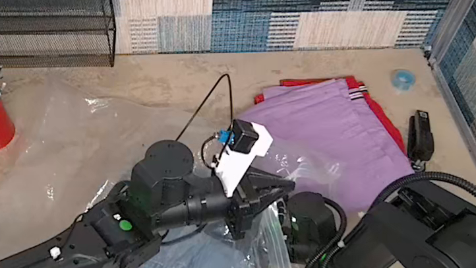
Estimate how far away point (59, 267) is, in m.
0.516
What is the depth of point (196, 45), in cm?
125.4
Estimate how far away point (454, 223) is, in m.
0.549
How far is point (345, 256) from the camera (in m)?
0.701
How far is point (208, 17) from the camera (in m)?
1.191
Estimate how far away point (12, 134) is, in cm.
108.7
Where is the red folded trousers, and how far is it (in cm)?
(354, 86), 110.0 cm
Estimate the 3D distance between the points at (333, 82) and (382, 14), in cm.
23.6
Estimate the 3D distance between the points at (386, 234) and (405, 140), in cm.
57.5
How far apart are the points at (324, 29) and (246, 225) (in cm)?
73.9
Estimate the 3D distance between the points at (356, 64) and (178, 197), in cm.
80.0
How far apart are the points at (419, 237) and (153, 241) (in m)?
0.292
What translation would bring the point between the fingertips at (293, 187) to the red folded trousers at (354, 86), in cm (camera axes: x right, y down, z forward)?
23.2, -15.5, 42.2
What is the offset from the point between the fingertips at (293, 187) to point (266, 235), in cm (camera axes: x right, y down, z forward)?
-3.3, 7.0, 1.9
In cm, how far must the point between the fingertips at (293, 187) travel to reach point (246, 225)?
9.8
